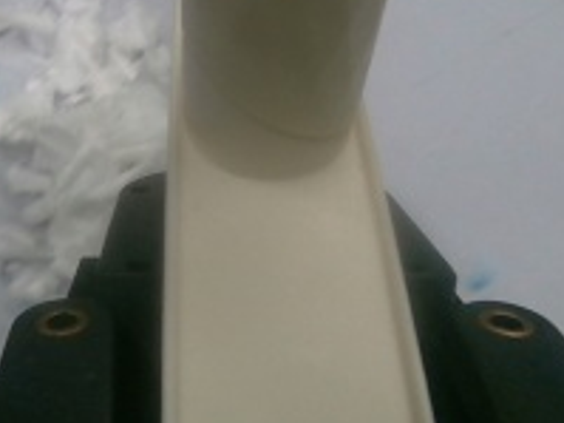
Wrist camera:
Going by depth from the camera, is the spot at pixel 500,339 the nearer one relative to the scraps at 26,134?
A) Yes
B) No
A) Yes
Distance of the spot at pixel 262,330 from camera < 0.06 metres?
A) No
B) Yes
A) No
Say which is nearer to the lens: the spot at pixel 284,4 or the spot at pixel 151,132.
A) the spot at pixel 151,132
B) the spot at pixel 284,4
B) the spot at pixel 284,4
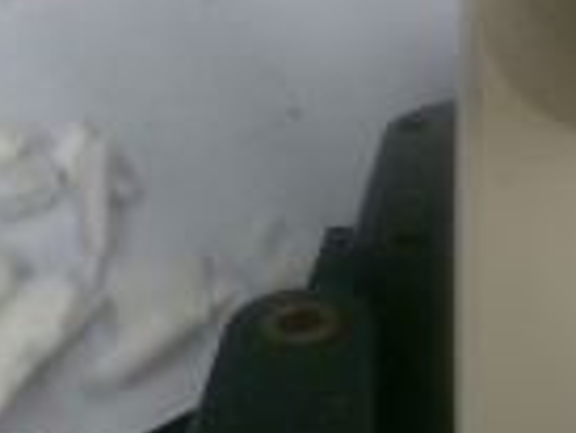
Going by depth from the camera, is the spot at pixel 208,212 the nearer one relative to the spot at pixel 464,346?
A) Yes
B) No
B) No
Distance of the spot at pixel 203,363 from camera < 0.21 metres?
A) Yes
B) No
A) Yes
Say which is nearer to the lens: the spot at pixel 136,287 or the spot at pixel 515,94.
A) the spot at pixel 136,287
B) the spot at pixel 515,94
B) the spot at pixel 515,94
